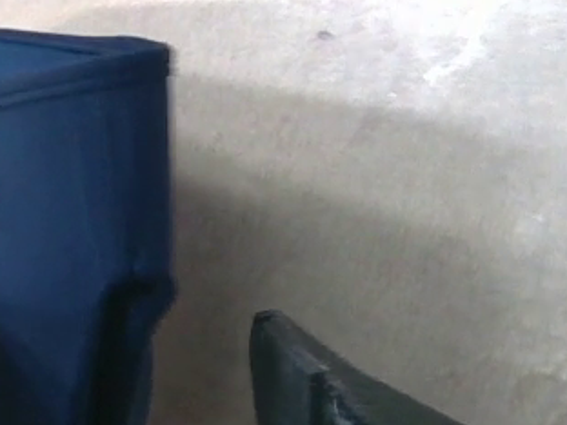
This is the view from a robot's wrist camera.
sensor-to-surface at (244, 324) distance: 188 millimeters
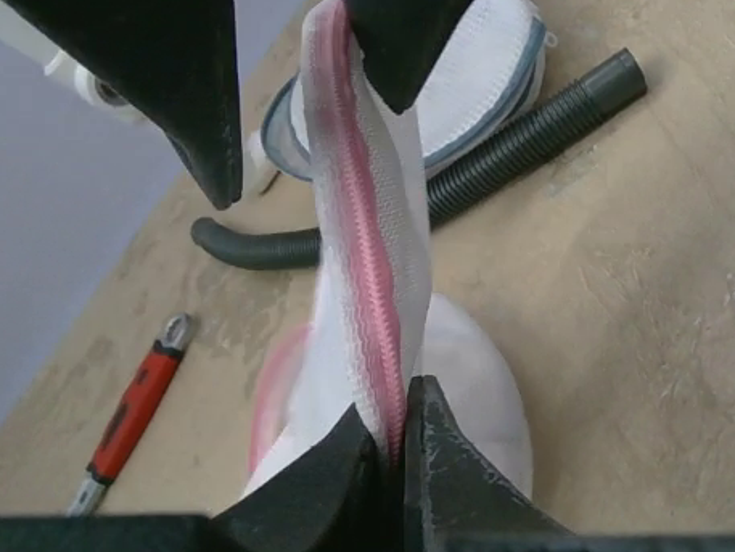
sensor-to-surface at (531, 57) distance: 346 millimeters
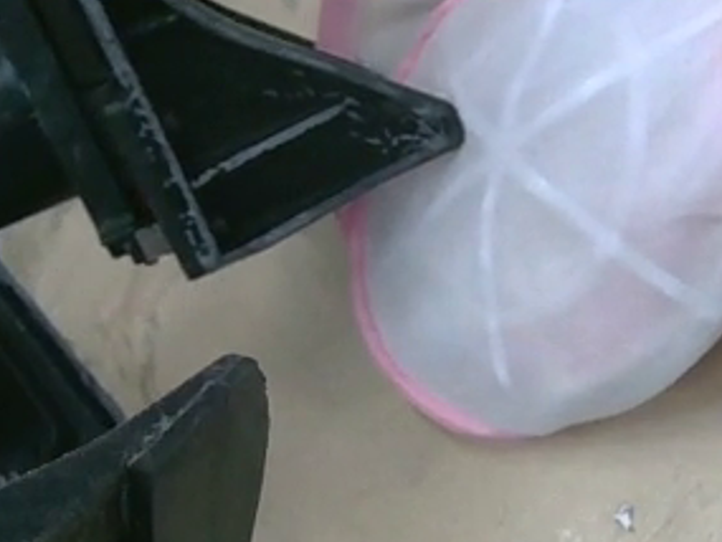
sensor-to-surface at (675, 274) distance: 240 millimeters
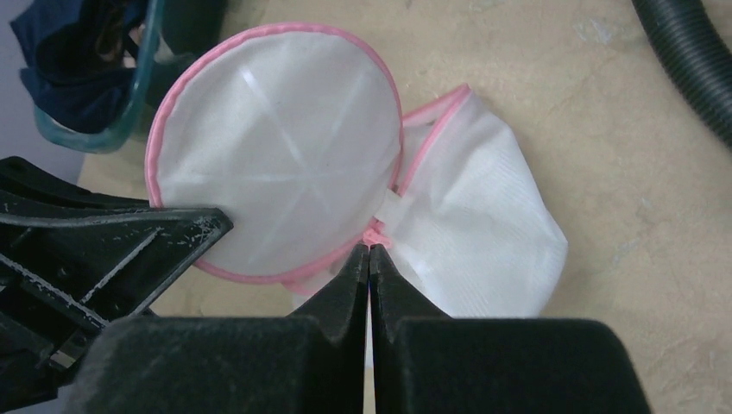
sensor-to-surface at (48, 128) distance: 414 millimeters
